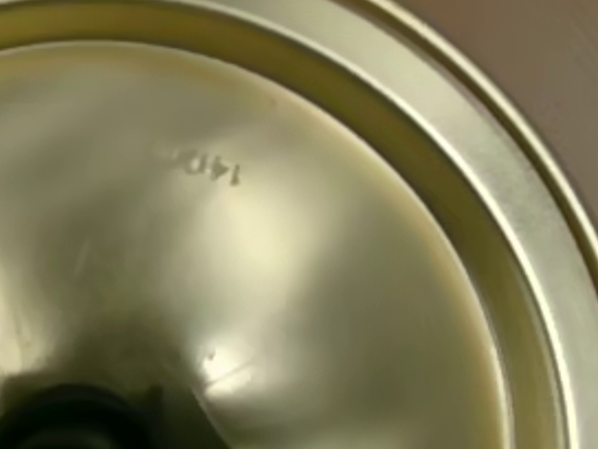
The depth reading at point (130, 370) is 14.4 cm.
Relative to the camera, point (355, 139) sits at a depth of 15.0 cm.
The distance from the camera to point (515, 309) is 14.8 cm.
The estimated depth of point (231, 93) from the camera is 14.8 cm.
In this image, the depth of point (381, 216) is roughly 15.1 cm.
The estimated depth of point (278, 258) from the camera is 14.9 cm.
